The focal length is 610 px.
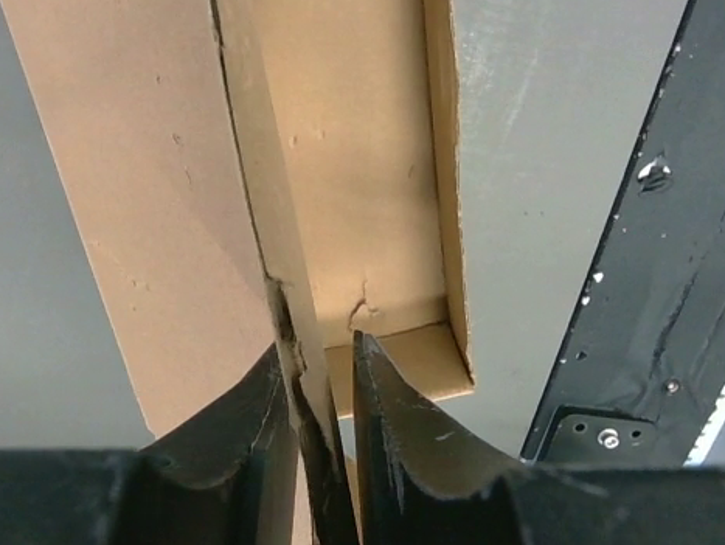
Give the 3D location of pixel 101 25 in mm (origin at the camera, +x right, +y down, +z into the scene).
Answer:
(-105, -99, 235)

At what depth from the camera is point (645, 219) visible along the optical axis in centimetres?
36.6

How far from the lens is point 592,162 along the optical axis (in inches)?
13.82

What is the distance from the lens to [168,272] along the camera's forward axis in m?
0.282

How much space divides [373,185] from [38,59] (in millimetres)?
172

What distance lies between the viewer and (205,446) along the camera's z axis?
0.080 m

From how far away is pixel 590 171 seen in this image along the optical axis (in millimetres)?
353

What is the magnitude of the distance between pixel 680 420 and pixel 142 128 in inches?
15.46

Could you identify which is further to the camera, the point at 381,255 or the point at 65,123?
the point at 381,255

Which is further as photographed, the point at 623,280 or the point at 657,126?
the point at 623,280

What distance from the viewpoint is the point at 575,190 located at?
35.7 cm

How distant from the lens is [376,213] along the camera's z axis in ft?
1.108

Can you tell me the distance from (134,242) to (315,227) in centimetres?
9.9

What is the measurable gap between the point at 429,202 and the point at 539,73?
0.089m

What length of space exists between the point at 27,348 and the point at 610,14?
0.389 meters

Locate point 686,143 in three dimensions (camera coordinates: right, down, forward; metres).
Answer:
(0.180, -0.072, 0.348)

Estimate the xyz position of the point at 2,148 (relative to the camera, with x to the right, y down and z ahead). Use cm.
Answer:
(-19.8, -6.8, 31.8)

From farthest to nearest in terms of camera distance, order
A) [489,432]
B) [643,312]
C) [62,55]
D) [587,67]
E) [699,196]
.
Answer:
[489,432] > [643,312] > [699,196] > [587,67] > [62,55]

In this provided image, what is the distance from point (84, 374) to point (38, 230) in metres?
0.101

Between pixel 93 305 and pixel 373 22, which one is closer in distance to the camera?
pixel 373 22

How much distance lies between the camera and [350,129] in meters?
0.319

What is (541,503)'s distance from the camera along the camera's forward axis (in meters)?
0.033

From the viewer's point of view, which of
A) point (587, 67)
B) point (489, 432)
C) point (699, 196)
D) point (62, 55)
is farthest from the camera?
point (489, 432)
